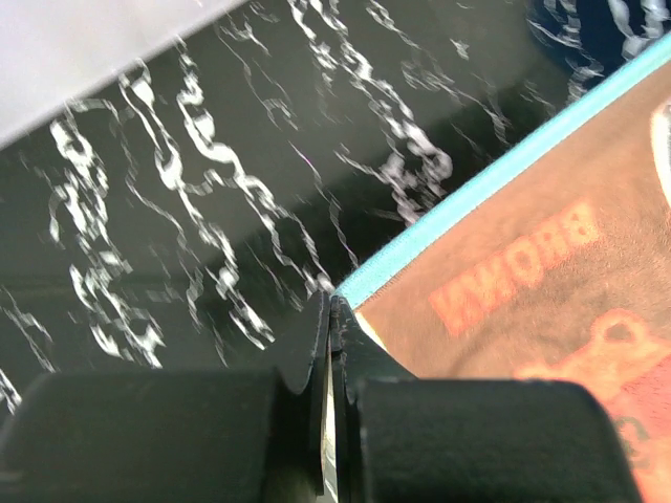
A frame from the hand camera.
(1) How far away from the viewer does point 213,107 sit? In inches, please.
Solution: 13.4 in.
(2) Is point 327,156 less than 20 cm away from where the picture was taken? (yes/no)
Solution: no
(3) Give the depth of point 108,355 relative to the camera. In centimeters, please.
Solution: Estimated at 33.8 cm.
